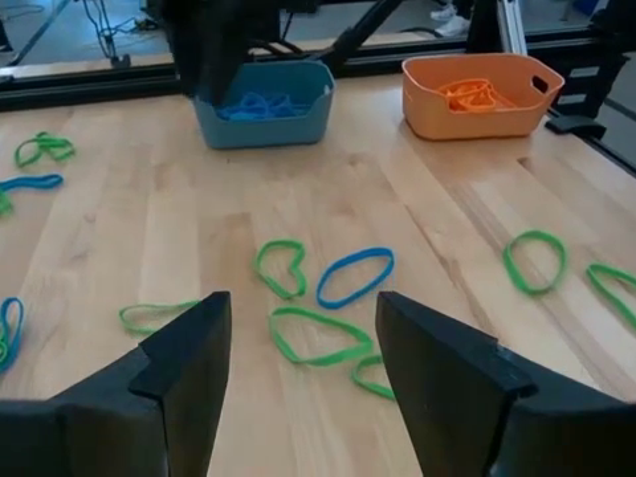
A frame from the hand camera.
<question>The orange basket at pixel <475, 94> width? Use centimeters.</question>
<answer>15.8 centimeters.</answer>
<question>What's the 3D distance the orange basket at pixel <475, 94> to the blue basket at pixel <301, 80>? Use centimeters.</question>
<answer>19.4 centimeters.</answer>
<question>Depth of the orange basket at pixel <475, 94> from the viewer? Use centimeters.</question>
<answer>46.6 centimeters.</answer>
